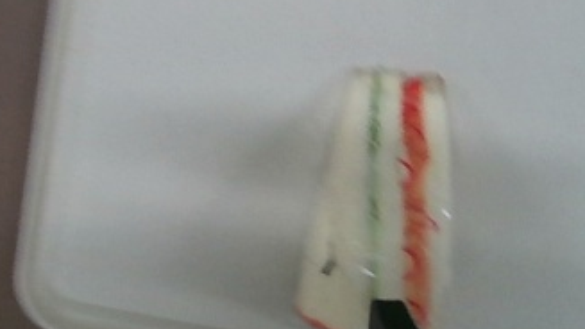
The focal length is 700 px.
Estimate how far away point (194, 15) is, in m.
0.37
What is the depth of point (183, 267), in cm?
39.2
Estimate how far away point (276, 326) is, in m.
0.39
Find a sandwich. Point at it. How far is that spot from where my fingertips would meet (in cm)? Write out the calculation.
Where the fingertips would meet: pixel (169, 308), depth ≈ 16.3 cm
Sandwich: pixel (381, 220), depth ≈ 37.8 cm
Ahead = object depth - fingertip depth = 37.8 - 16.3 = 21.5 cm
Right of the fingertips ≈ 10.0 cm
Down from the fingertips ≈ 2.1 cm
Distance = √(ahead² + right² + down²) = √(21.5² + 10.0² + 2.1²) = 23.8 cm
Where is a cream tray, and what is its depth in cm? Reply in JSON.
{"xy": [181, 95], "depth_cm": 37.5}
